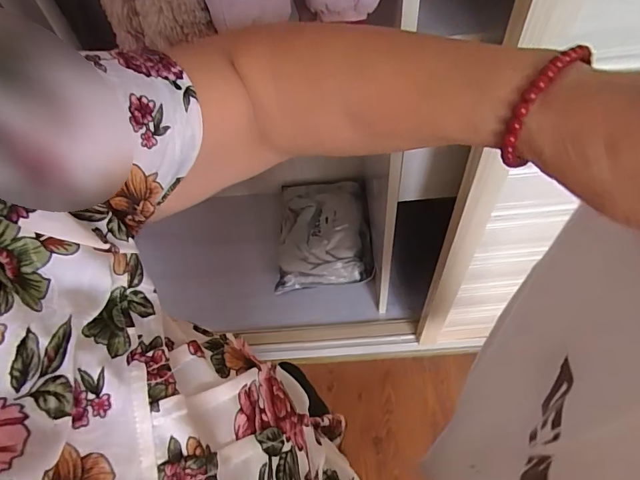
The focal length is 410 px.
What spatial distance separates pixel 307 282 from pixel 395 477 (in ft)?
1.868

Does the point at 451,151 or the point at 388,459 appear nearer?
the point at 451,151

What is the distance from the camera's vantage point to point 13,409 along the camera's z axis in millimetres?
147

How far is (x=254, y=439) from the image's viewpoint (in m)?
0.206

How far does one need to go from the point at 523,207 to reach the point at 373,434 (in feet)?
2.440

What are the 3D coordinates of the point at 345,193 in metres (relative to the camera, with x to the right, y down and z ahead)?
(0.085, -0.156, 1.355)

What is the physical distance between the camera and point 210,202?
5.172 ft

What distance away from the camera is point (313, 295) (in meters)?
1.272

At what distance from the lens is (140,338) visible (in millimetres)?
194

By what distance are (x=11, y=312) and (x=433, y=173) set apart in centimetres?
74.1

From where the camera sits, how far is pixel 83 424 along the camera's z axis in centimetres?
16.5

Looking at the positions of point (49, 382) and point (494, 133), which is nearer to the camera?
point (49, 382)

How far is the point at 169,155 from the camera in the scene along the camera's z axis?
21.0 cm

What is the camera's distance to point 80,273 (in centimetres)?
18.0

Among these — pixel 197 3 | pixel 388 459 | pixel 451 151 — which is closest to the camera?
pixel 197 3

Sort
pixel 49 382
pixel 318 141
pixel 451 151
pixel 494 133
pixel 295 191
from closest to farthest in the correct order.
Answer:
pixel 49 382 < pixel 494 133 < pixel 318 141 < pixel 451 151 < pixel 295 191

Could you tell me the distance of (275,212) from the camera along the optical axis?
1.438 metres

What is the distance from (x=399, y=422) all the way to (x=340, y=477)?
2.679 ft

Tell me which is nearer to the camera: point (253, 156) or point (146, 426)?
point (146, 426)

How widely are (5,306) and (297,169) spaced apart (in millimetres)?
1242

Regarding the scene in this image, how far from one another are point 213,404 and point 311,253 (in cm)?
105.4

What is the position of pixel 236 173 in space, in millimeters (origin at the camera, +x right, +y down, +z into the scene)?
(-57, -46, 280)

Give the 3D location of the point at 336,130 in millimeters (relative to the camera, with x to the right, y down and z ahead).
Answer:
(10, -66, 246)
